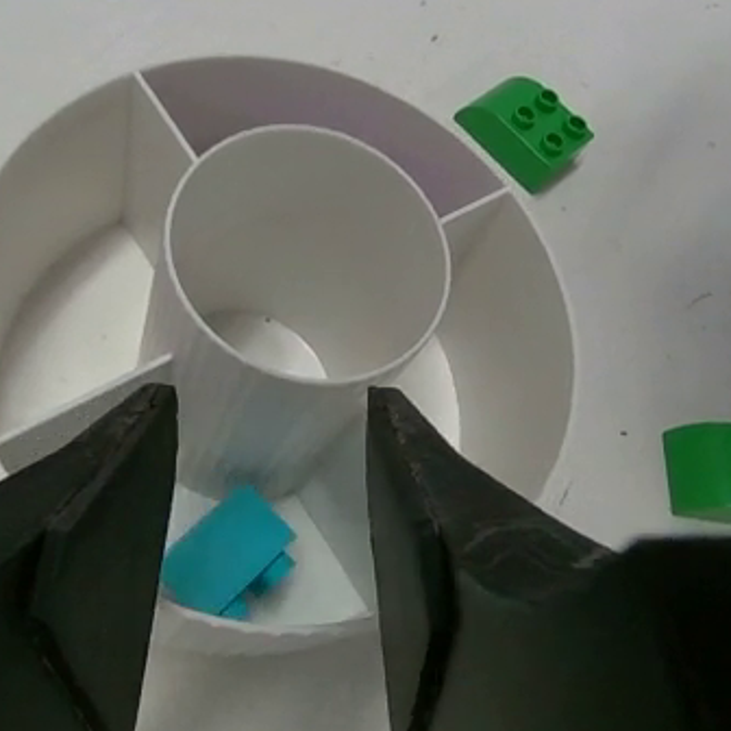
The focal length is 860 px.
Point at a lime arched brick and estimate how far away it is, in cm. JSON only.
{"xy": [521, 122], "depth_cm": 34.5}
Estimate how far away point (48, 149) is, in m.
0.212
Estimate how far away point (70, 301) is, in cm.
26.2
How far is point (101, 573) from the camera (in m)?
0.099
